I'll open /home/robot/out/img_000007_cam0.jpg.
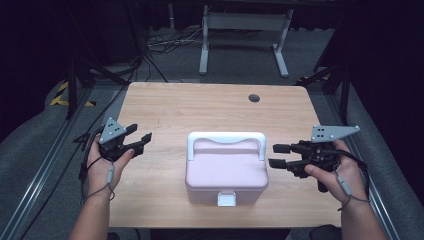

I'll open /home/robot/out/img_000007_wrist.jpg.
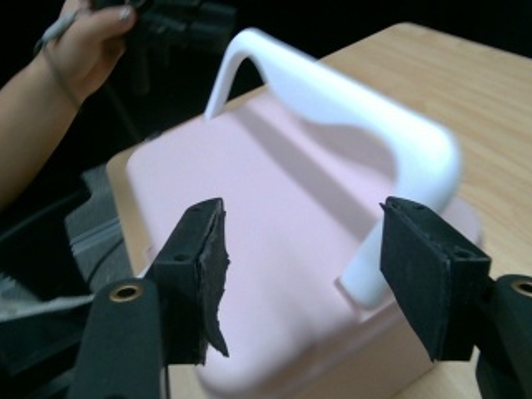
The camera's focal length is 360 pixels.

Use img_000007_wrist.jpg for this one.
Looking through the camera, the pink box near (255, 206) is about 21.0 centimetres away.
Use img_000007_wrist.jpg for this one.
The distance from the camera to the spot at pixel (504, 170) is 37.1 centimetres.
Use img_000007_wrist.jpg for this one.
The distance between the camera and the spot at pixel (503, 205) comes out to 34.2 centimetres.
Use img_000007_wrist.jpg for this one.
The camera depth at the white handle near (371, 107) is 15.6 centimetres.
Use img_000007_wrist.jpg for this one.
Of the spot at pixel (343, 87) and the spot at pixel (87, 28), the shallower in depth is the spot at pixel (343, 87).
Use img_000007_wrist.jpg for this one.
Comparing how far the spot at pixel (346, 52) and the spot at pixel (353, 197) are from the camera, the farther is the spot at pixel (346, 52).
